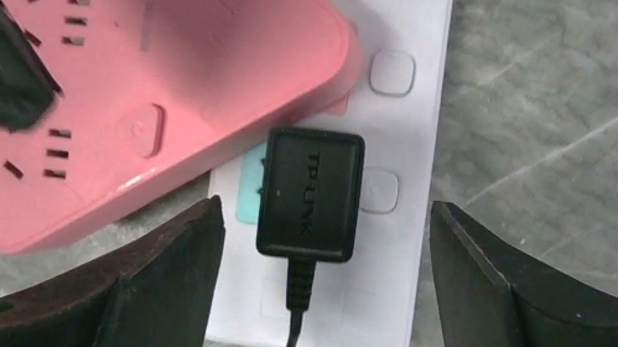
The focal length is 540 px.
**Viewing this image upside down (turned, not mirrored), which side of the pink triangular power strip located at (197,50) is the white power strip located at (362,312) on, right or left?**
Left

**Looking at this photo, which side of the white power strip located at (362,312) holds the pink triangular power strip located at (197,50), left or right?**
Left

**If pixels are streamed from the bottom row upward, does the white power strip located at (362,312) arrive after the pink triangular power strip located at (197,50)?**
No

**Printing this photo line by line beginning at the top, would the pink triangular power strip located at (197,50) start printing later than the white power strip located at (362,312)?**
No

